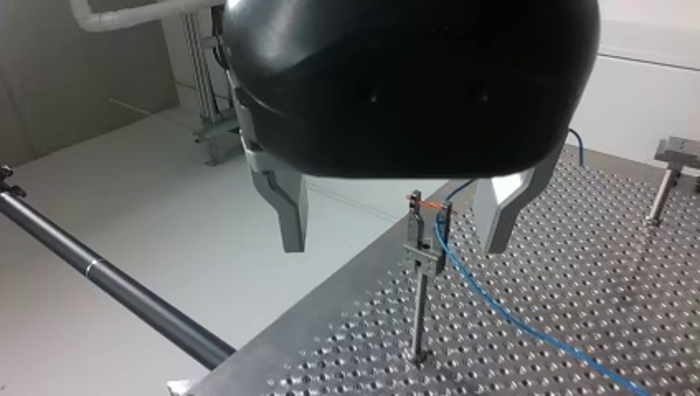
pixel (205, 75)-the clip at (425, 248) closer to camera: The clip at (425, 248).
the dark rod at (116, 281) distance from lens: 0.58 meters.
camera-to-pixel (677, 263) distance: 0.56 meters.
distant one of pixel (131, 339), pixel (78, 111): Pixel (78, 111).
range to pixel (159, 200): 2.02 meters.
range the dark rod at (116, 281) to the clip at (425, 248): 0.38 meters.
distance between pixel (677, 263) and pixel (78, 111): 2.55 meters.
